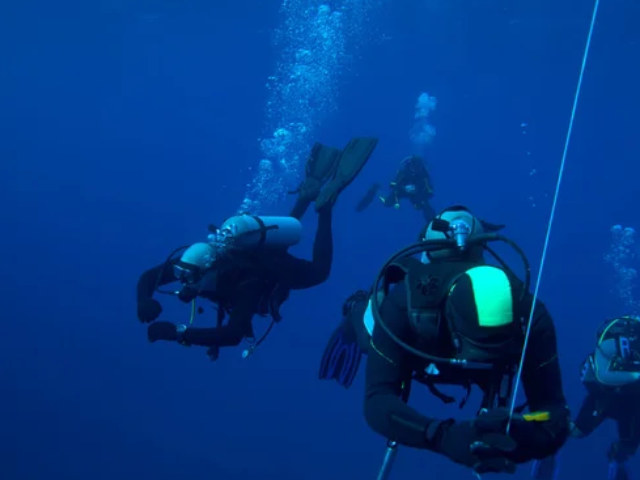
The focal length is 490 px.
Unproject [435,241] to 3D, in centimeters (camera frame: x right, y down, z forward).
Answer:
(59, 1, 250)

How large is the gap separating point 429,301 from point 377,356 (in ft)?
1.34

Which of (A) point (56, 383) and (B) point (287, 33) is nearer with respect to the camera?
(A) point (56, 383)

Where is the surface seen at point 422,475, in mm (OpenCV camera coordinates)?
(3549, 8172, 17192)

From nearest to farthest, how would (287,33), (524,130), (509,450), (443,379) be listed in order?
(509,450)
(443,379)
(287,33)
(524,130)

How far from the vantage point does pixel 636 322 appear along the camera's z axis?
20.8 ft

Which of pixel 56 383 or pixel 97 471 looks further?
pixel 56 383

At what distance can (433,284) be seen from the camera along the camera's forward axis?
2.35 m

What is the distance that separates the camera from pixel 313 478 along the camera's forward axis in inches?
689

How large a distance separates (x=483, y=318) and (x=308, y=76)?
131 feet

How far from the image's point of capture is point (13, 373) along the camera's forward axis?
21675 millimetres

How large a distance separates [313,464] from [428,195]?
1146 centimetres

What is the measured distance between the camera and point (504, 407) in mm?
2398

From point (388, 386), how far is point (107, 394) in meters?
22.5

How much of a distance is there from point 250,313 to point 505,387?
318 centimetres

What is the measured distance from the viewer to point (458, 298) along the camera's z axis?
2.13m

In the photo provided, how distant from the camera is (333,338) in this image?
18.5 feet

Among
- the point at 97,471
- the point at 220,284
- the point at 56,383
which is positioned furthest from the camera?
the point at 56,383

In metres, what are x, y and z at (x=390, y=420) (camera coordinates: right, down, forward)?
(0.32, 0.82, 2.25)

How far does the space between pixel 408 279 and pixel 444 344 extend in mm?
353

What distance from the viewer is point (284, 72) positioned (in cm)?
5058

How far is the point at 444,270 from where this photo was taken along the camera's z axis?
2.41 m

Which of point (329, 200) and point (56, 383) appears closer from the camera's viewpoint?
point (329, 200)
